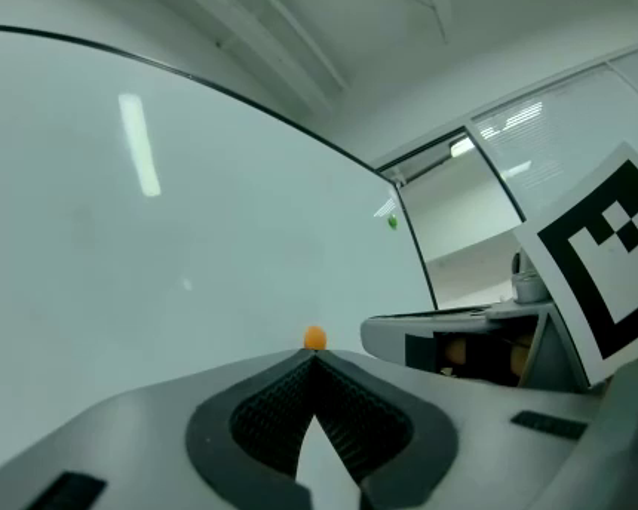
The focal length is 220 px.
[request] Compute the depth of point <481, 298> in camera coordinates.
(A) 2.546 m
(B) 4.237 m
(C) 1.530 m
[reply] (A) 2.546 m
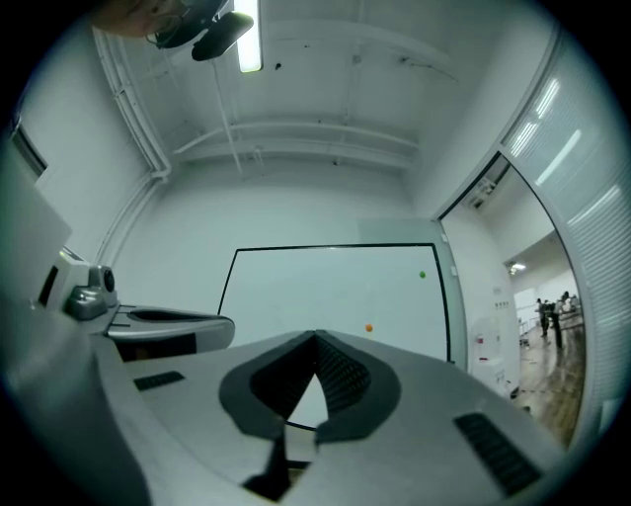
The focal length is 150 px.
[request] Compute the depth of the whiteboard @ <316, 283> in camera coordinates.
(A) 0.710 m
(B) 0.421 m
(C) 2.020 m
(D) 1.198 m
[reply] (A) 0.710 m
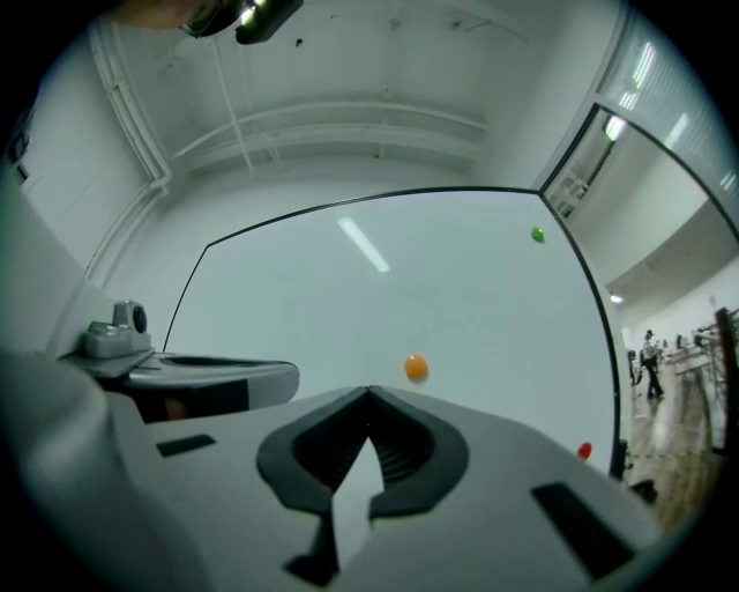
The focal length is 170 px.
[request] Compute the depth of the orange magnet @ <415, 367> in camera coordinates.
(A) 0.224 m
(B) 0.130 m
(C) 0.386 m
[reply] (A) 0.224 m
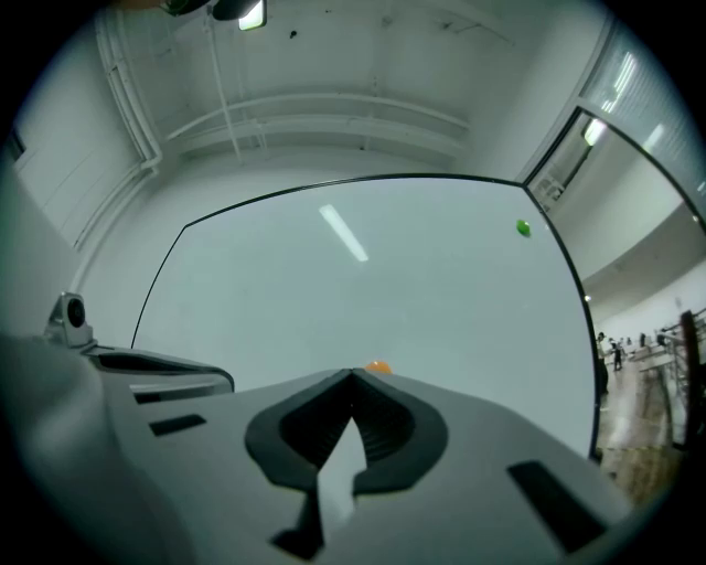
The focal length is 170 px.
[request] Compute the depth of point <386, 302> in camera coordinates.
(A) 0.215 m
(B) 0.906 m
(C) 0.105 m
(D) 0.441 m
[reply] (A) 0.215 m
